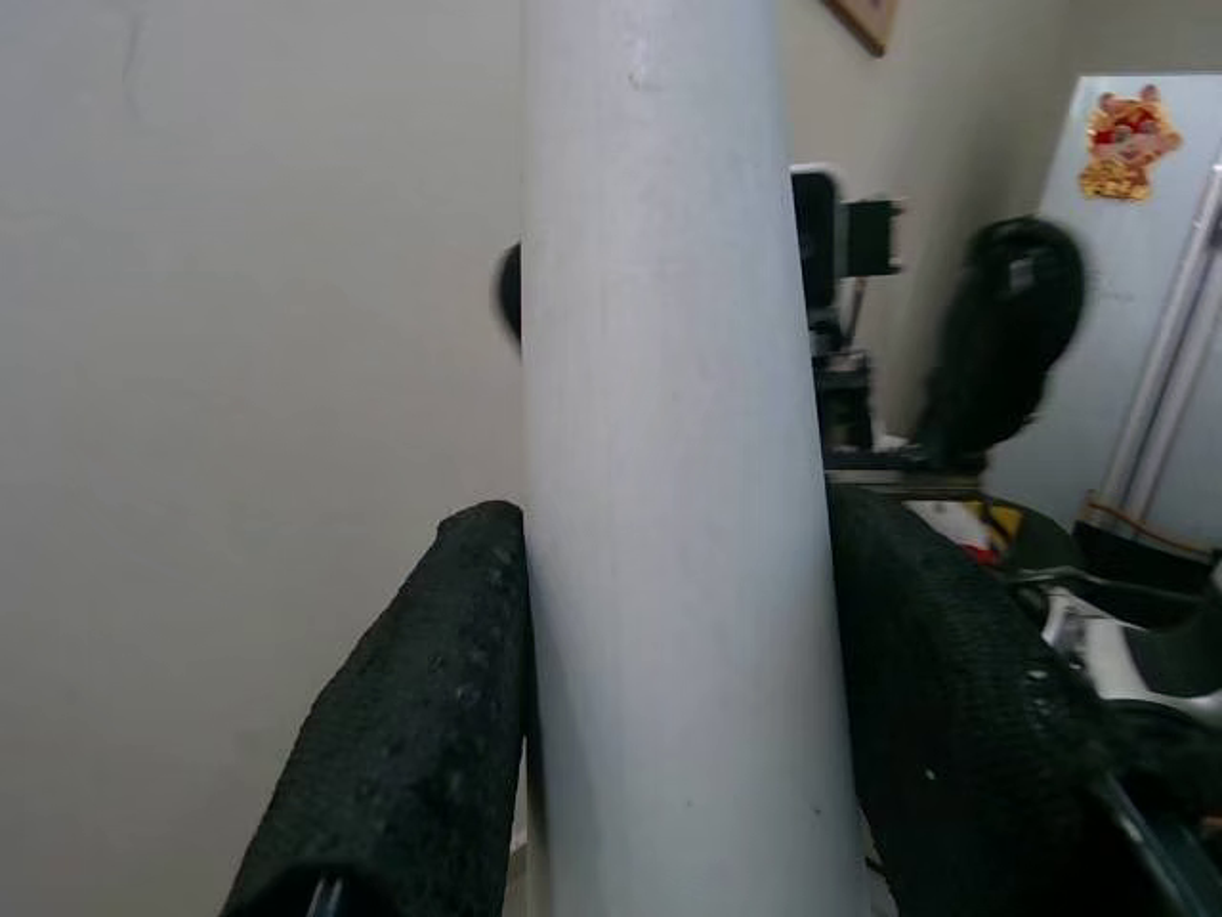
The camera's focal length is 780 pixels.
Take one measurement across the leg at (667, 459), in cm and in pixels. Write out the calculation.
Real size: about 3.3 cm
Opposite edges: (529, 469), (818, 450)
Size in the image = sqrt((818 - 529)^2 + (469 - 450)^2) = 290 px
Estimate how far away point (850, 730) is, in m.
0.083
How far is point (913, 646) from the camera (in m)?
0.070
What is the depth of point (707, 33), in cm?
8.8
